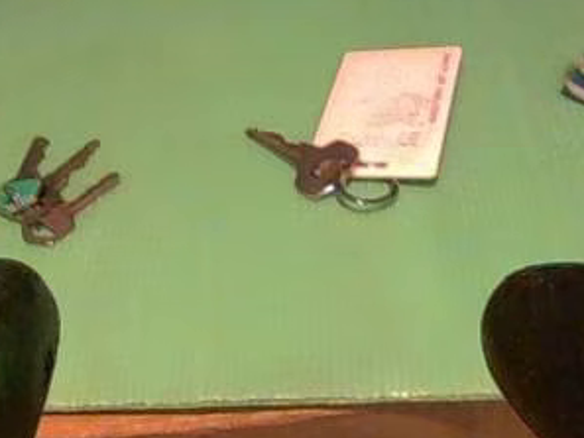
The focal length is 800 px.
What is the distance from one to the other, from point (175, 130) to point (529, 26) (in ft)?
0.52

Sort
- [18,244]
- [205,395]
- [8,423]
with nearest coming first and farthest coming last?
[8,423]
[205,395]
[18,244]

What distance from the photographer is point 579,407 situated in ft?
0.28

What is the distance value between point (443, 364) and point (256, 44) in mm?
189

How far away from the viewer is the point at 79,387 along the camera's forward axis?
0.799 ft

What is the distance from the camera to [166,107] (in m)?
0.34

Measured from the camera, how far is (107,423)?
25.1 cm

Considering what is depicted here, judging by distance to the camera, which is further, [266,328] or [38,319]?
[266,328]

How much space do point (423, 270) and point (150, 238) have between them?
0.318 ft

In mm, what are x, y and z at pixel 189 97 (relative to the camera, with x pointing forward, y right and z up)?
(343, -45, 52)

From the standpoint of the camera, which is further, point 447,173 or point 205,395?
point 447,173

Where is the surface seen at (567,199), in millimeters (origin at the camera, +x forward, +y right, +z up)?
(276, 92, 6)

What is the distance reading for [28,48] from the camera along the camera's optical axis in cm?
39.0

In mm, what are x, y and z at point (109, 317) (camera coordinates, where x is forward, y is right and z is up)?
(261, -61, -33)

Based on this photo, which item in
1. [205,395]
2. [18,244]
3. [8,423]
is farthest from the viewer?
[18,244]

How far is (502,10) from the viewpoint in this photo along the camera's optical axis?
0.36 meters

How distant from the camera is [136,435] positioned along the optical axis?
0.832ft

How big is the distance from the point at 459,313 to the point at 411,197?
0.172 feet

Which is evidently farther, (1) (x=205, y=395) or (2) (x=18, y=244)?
(2) (x=18, y=244)

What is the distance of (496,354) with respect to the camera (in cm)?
10.4

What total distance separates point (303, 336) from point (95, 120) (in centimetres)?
14.9

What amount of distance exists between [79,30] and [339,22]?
5.16 inches

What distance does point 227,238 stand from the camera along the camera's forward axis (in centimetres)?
28.0
